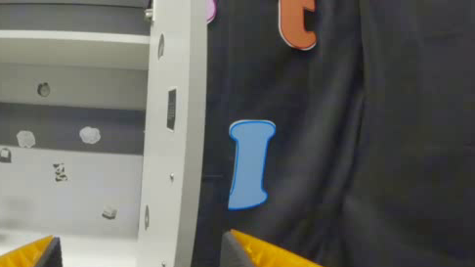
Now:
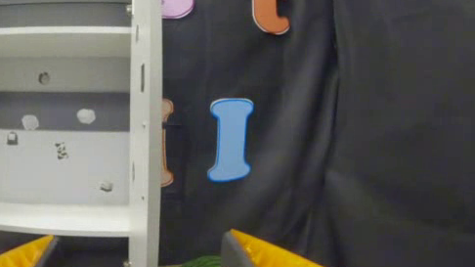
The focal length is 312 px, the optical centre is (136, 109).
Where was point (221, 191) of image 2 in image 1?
[236, 219]
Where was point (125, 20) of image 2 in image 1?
[142, 26]
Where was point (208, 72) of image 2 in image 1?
[228, 90]
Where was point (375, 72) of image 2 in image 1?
[404, 95]
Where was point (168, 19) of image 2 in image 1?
hidden
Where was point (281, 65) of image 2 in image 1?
[306, 84]
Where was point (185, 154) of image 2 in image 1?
hidden
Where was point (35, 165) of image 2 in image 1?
[30, 187]
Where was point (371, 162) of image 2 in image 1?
[394, 191]
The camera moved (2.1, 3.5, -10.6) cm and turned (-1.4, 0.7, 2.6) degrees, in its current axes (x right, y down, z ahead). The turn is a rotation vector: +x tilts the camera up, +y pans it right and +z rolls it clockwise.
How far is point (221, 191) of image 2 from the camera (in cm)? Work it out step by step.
Match in image 1: (236, 219)
Lens distortion: too large to triangulate
Estimated depth ≈ 98.0 cm
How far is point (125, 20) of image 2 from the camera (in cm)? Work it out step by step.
Match in image 1: (142, 26)
Lens distortion: too large to triangulate
Estimated depth ≈ 85.8 cm
